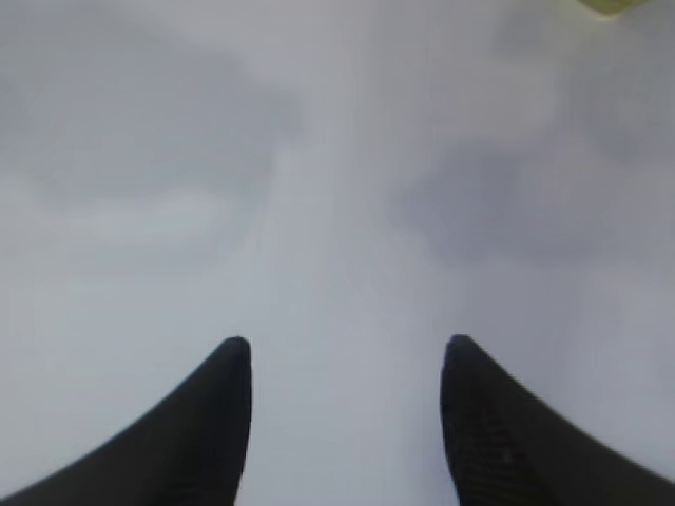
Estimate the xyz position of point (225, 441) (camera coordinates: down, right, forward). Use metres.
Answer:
(0.038, -0.021, 0.097)

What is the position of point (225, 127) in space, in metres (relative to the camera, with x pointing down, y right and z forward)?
(-0.053, -0.054, 0.250)

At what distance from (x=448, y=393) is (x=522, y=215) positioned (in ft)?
0.624

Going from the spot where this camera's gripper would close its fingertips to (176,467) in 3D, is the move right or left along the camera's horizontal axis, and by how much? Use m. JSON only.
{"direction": "left", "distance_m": 0.024}

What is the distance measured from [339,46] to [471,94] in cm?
7.3

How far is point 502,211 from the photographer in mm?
279

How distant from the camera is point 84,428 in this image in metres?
0.255

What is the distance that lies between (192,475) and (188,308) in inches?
7.32

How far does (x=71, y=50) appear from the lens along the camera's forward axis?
0.236 meters

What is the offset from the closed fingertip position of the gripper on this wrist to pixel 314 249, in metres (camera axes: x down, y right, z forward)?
(-0.025, -0.014, 0.143)

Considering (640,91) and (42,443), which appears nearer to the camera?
(42,443)

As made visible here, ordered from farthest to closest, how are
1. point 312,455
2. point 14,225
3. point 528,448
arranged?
1. point 312,455
2. point 14,225
3. point 528,448

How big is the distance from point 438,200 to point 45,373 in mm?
210

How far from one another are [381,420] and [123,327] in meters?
0.141

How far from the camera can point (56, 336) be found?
248 millimetres

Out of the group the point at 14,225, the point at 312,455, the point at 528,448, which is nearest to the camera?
the point at 528,448

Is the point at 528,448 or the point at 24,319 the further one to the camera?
the point at 24,319

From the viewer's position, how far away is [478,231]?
27.7 cm

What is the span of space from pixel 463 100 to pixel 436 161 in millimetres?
34

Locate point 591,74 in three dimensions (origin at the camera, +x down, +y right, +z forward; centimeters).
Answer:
(-8.6, 13.5, 27.9)

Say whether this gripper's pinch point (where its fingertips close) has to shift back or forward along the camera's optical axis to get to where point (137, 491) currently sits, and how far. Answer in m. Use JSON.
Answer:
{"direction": "back", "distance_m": 0.057}

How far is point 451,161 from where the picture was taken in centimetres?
27.1

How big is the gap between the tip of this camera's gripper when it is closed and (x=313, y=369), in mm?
155

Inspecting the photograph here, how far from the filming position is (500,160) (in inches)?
10.84

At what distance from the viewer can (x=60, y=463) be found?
0.835ft

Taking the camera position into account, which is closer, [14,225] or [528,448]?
[528,448]

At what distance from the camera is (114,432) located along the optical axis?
257 millimetres
